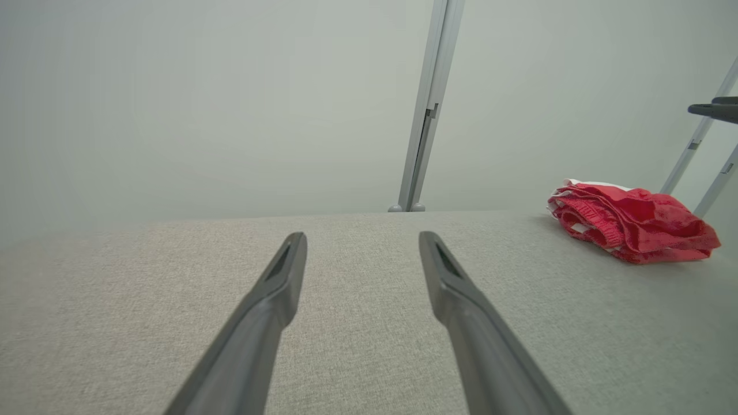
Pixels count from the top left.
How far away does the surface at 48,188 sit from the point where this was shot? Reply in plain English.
From the lens, the surface at 48,188 is about 49.0 cm away.
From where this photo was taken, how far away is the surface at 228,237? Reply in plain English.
In camera coordinates, the surface at 228,237 has a depth of 33.3 cm.
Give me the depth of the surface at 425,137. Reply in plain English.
The depth of the surface at 425,137 is 68.7 cm.
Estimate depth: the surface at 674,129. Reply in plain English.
The distance between the lens and the surface at 674,129 is 85.1 cm.
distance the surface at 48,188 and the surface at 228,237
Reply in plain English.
The actual distance between the surface at 48,188 and the surface at 228,237 is close to 45.2 cm.
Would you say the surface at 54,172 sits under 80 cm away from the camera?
Yes
